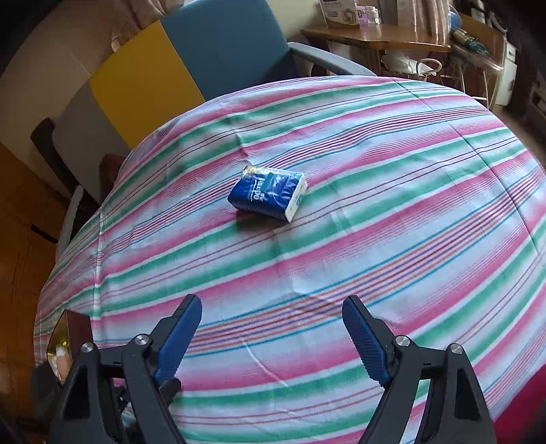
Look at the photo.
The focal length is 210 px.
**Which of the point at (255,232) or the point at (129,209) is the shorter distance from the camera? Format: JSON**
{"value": "point at (255,232)"}

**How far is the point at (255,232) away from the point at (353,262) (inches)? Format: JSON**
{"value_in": 4}

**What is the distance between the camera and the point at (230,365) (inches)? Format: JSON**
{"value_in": 7}

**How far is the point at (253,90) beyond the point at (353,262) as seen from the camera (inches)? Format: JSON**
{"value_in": 5}

